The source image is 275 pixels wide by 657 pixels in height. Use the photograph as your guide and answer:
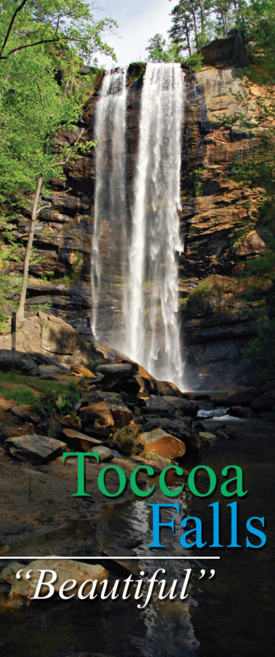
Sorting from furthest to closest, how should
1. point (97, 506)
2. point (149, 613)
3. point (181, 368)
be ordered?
point (181, 368), point (97, 506), point (149, 613)

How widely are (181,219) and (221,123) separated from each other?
16.0 m

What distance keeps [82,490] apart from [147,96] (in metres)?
35.7

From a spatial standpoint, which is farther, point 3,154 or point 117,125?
point 117,125

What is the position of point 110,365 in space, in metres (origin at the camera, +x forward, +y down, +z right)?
(15.42, 1.38, -1.03)

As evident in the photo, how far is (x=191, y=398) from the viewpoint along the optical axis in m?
20.2

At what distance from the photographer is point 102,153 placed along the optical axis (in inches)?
1347

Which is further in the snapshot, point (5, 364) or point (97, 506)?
point (5, 364)

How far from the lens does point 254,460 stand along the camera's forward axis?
8.16 meters

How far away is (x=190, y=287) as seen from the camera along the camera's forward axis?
105ft

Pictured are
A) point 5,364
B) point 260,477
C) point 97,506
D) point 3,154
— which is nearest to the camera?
point 97,506

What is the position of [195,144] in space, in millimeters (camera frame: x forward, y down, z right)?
(33250, -14923, 4691)

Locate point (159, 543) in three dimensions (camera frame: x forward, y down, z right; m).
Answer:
(4.18, 2.20, 0.22)

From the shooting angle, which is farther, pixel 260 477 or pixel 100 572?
pixel 260 477

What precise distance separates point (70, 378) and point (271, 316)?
10847 mm

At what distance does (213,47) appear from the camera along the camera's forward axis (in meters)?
35.4

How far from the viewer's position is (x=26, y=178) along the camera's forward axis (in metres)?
18.7

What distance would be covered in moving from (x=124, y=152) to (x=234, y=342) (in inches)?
722

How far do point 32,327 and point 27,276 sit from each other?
3970 mm

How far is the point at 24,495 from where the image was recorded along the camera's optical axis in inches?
194

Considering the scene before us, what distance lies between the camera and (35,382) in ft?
31.1

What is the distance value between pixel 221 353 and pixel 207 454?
804 inches

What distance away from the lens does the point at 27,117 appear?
20359 mm
